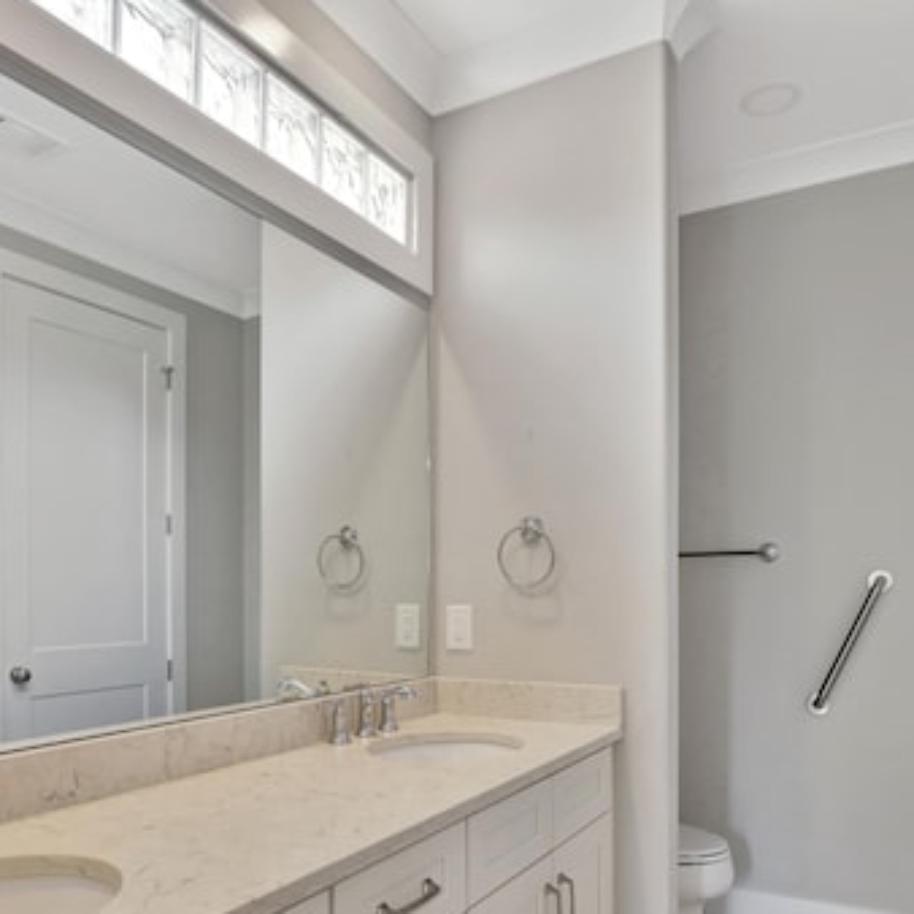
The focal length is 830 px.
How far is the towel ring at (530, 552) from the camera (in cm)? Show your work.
Edges: (527, 516), (527, 597)
Real size ≈ 21.1 cm
Size in pixels = 597 - 516 = 81 px
Distance = focal length · real size / size in pixels = 830 · 21.1 / 81 = 216.2 cm
